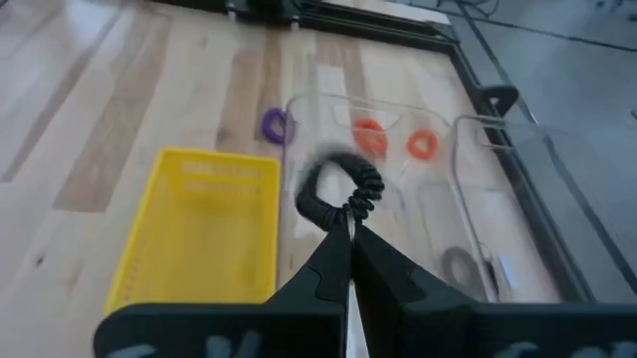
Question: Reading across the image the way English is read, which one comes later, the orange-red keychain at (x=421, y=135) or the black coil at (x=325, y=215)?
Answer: The orange-red keychain

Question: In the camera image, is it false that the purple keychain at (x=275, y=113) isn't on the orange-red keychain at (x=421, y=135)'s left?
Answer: Yes

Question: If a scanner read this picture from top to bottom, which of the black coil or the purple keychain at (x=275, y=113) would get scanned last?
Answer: The black coil

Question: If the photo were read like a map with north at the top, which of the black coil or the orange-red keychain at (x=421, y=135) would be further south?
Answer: The black coil

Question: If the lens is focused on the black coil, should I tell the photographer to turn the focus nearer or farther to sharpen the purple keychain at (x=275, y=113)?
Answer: Farther

